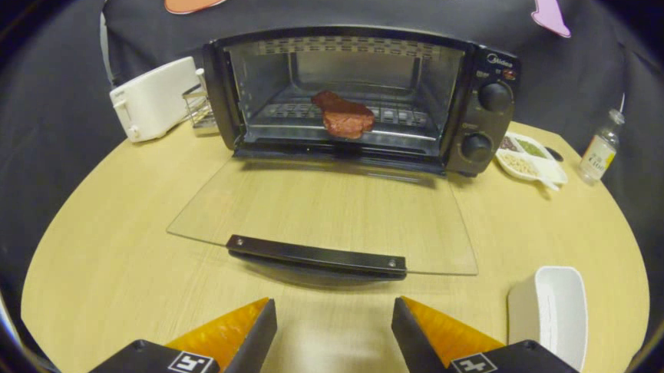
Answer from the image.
Depth estimate for the spot at (474,259), please. Report lengths in centimetres. Return JSON.
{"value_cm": 19.9}
Depth estimate for the spot at (377,232), please. Report lengths in centimetres. Return JSON.
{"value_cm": 23.3}
Depth estimate for the spot at (476,245), please. Report lengths in centimetres. Return JSON.
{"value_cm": 21.3}
Depth estimate for the spot at (519,331), please. Report lengths in centimetres. Return JSON.
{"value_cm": 11.5}
Depth estimate for the spot at (371,121), please. Report lengths in centimetres. Return JSON.
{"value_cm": 28.6}
Depth estimate for the spot at (448,148), please. Report lengths in centimetres. Return JSON.
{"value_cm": 26.7}
Need depth of the spot at (371,212) from the camera. Report lengths in centimetres. Return JSON.
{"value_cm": 25.6}
